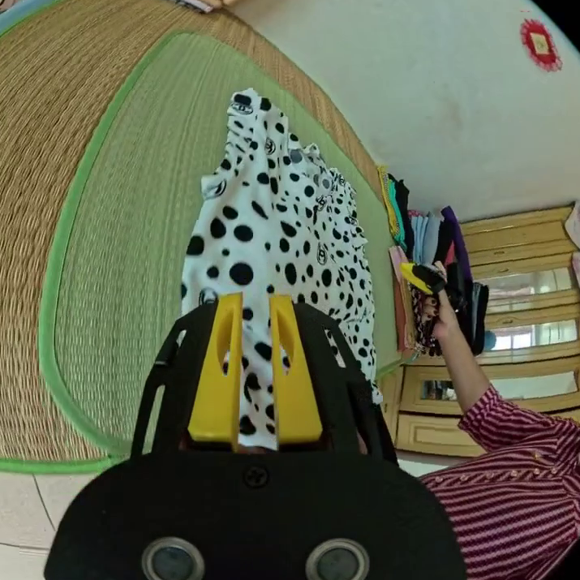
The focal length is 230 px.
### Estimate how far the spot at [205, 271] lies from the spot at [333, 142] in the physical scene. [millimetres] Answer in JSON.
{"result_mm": 694}

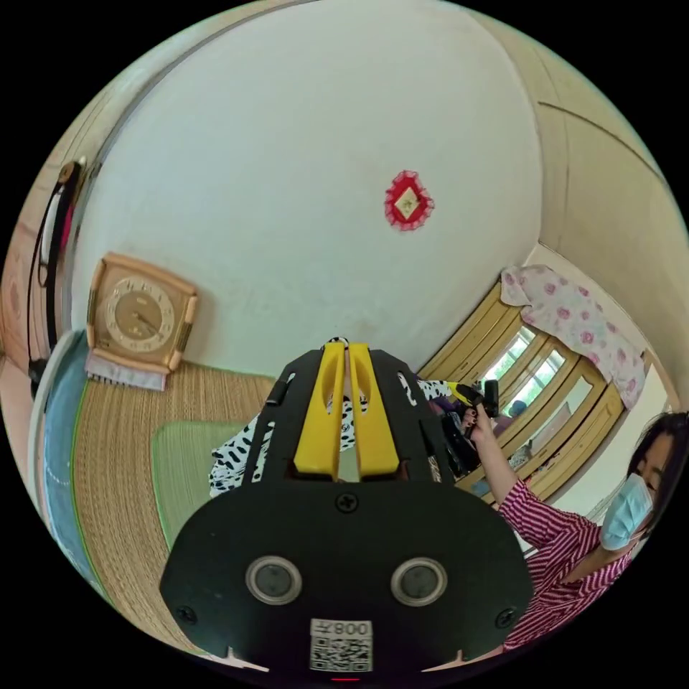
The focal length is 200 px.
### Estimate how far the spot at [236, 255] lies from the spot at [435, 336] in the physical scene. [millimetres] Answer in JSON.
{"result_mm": 1774}

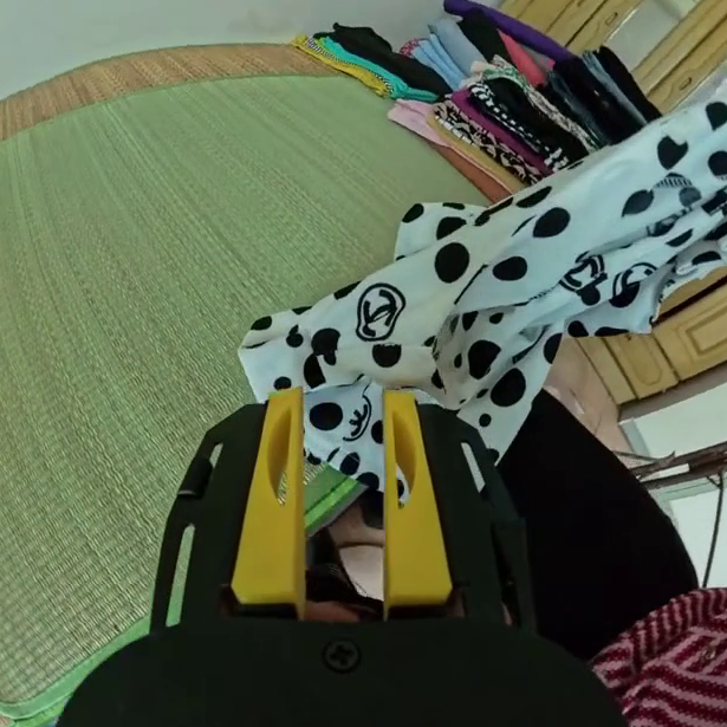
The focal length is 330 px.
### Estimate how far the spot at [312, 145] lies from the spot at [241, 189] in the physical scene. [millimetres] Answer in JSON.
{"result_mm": 195}

